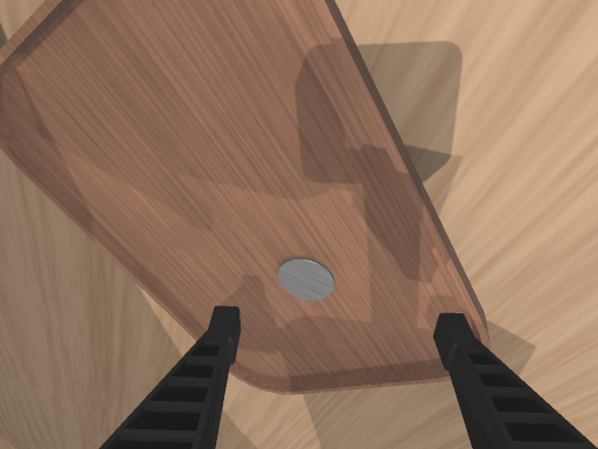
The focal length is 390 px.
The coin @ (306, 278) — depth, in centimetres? From the viewpoint of this photo, the coin @ (306, 278) is 16.7 cm away.
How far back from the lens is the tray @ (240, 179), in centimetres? Along the camera's viewing axis, the tray @ (240, 179) is 14.5 cm out.
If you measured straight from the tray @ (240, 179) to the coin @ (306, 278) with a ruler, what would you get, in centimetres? The tray @ (240, 179) and the coin @ (306, 278) sit about 5.1 cm from each other.
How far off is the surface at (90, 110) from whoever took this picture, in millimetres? The range from the camera to the surface at (90, 110) is 142 mm.
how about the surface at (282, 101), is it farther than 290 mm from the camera no
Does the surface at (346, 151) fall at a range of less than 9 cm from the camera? no
